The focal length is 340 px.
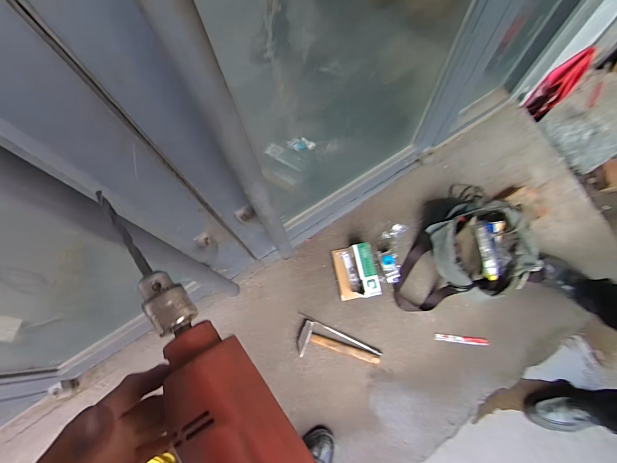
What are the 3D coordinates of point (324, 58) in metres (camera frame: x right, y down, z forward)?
(0.056, -0.592, 1.156)

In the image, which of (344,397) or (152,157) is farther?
(344,397)

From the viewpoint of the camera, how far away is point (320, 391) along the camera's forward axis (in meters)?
0.932

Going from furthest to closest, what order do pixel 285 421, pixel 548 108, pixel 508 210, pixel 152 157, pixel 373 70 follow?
pixel 373 70
pixel 548 108
pixel 508 210
pixel 152 157
pixel 285 421

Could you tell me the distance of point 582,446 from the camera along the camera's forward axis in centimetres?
80.5

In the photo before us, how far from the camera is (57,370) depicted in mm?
826

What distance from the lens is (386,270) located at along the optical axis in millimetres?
961

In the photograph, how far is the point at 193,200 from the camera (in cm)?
57.4

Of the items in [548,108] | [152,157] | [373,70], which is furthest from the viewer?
[373,70]

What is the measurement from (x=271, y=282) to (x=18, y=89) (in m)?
0.770

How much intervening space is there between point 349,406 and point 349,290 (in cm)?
31.6

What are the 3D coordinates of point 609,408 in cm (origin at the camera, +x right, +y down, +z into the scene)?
(68.4, 40.2, 76.8)

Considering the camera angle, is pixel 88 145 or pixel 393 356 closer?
pixel 88 145

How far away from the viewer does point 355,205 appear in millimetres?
1041

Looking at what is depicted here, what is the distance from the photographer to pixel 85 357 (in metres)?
0.863

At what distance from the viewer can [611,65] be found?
0.780 m

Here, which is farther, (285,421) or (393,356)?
(393,356)

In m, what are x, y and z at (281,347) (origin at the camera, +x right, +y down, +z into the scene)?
(-0.077, 0.331, 0.963)

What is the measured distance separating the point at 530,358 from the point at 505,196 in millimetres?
474

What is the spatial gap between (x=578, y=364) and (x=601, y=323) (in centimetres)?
16.5

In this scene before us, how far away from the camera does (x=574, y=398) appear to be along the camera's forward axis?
2.678ft

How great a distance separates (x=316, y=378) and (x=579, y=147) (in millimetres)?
886

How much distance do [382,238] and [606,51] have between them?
67.5 cm
